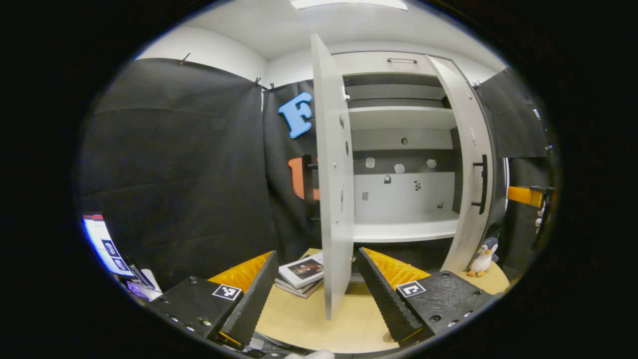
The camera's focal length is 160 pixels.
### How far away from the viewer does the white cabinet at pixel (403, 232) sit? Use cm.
43.0

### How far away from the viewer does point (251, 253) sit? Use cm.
88.8

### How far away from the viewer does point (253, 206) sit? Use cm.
93.7

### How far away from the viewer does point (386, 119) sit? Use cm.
48.7

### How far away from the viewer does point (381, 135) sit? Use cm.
62.1

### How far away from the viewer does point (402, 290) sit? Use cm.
6.1

